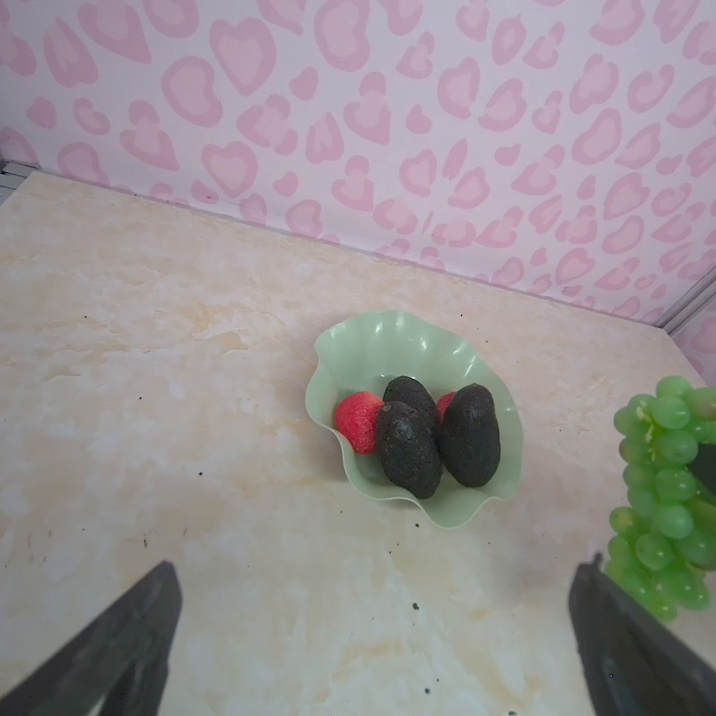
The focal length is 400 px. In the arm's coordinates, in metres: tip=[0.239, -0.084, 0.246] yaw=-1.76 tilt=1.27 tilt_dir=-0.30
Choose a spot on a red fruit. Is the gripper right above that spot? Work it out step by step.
Red fruit: pixel (356, 413)
Spot straight below the gripper: (239, 715)
Error right in the image ~ 0.055 m
Error up in the image ~ 0.194 m
Image right, in the arm's axes = (cos(yaw), sin(yaw)) = (cos(-1.76), sin(-1.76)) = (-0.188, -0.982)
Image up, in the arm's axes = (-sin(yaw), cos(yaw)) = (0.982, -0.188)
Move = error right * image right + error up * image up = 0.055 * (-0.188, -0.982) + 0.194 * (0.982, -0.188) = (0.180, -0.090) m
New position = tip + move = (0.239, -0.084) + (0.180, -0.090) = (0.419, -0.174) m
Length of the move = sqrt(0.180**2 + (-0.090)**2) = 0.201 m
Lined up (within 0.02 m)? 0.201 >= 0.02, so no
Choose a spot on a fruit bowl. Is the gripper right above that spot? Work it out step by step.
Fruit bowl: pixel (380, 346)
Spot straight below the gripper: (239, 715)
Error right in the image ~ 0.084 m
Error up in the image ~ 0.299 m
Image right, in the arm's axes = (cos(yaw), sin(yaw)) = (cos(-1.76), sin(-1.76)) = (-0.188, -0.982)
Image up, in the arm's axes = (-sin(yaw), cos(yaw)) = (0.982, -0.188)
Move = error right * image right + error up * image up = 0.084 * (-0.188, -0.982) + 0.299 * (0.982, -0.188) = (0.278, -0.139) m
New position = tip + move = (0.239, -0.084) + (0.278, -0.139) = (0.517, -0.223) m
Length of the move = sqrt(0.278**2 + (-0.139)**2) = 0.311 m
Lined up (within 0.02 m)? 0.311 >= 0.02, so no
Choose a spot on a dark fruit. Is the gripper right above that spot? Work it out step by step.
Dark fruit: pixel (407, 448)
Spot straight below the gripper: (239, 715)
Error right in the image ~ 0.093 m
Error up in the image ~ 0.155 m
Image right, in the arm's axes = (cos(yaw), sin(yaw)) = (cos(-1.76), sin(-1.76)) = (-0.188, -0.982)
Image up, in the arm's axes = (-sin(yaw), cos(yaw)) = (0.982, -0.188)
Move = error right * image right + error up * image up = 0.093 * (-0.188, -0.982) + 0.155 * (0.982, -0.188) = (0.135, -0.120) m
New position = tip + move = (0.239, -0.084) + (0.135, -0.120) = (0.374, -0.204) m
Length of the move = sqrt(0.135**2 + (-0.120)**2) = 0.181 m
Lined up (within 0.02 m)? 0.181 >= 0.02, so no
